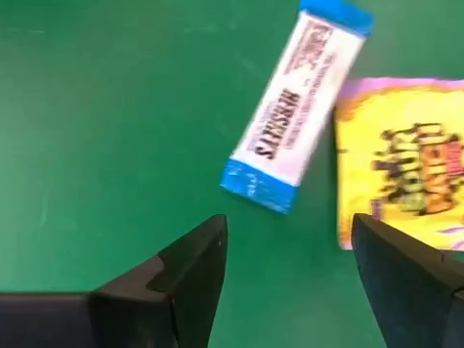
Input: For alignment with the yellow candy packet, how much vertical motion in the tool frame does the gripper need?
Output: 0.012 meters up
Input: I need to line up with the yellow candy packet. How far sideways?
Output: 0.061 meters to the right
Input: With depth held fixed, what translation aligns the gripper with the white-blue candy?
Output: 0.004 meters to the right and 0.039 meters up
Input: Guess how far the white-blue candy is from the lens.
Output: 0.138 meters
